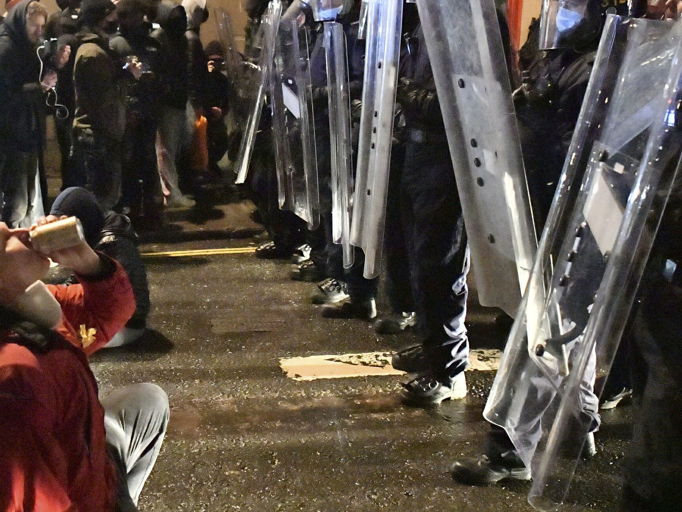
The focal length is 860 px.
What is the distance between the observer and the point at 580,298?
2.67m

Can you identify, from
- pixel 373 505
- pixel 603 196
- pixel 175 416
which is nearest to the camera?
pixel 603 196

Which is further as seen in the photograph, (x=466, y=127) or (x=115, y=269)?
(x=466, y=127)

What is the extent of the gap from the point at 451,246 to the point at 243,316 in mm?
1965

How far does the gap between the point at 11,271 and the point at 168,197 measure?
6666mm

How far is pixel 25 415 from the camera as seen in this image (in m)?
1.98

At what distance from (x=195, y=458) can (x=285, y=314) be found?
2.01 meters

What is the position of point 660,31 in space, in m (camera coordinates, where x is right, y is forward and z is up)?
(0.91, 2.52, 0.64)

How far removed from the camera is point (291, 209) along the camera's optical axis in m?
6.39

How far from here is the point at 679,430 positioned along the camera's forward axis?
96.8 inches

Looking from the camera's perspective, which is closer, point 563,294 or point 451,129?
point 563,294

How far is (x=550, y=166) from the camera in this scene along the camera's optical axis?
4.34 meters

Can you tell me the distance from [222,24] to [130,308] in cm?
743

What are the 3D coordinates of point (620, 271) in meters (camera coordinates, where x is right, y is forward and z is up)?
(0.76, 2.44, -0.04)

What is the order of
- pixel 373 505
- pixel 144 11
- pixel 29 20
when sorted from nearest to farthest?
pixel 373 505 < pixel 29 20 < pixel 144 11

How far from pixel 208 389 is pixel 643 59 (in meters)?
2.81

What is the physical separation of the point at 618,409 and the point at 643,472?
213 cm

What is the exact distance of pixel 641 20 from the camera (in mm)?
2496

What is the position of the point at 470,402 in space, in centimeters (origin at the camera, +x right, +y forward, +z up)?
(65, 444, -74)

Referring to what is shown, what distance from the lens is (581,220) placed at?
8.77ft

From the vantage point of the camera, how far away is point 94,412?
226 centimetres

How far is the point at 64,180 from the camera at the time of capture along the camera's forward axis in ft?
25.4
